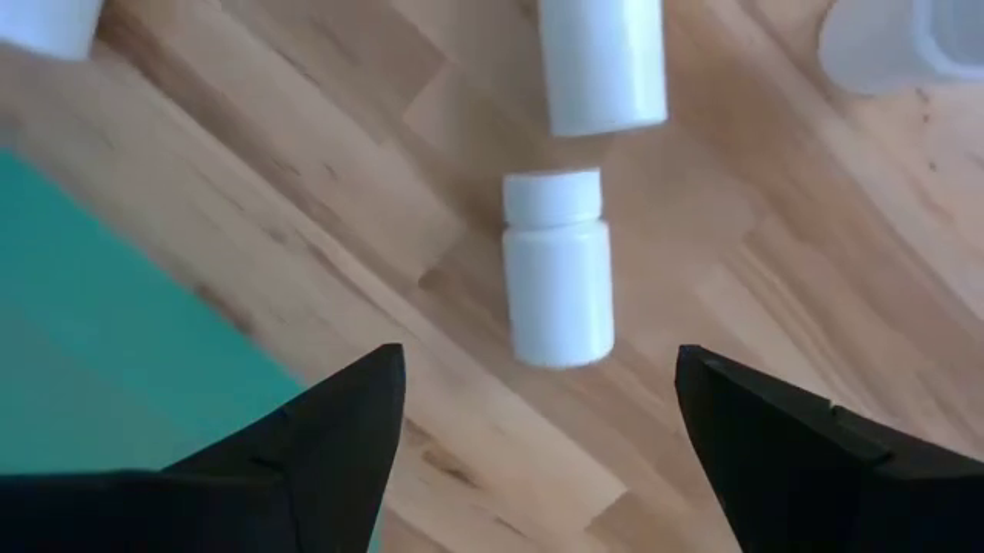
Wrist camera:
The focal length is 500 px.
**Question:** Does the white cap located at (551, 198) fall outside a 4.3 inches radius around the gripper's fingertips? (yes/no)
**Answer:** No

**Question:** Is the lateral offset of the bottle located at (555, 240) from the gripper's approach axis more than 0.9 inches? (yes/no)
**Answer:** No

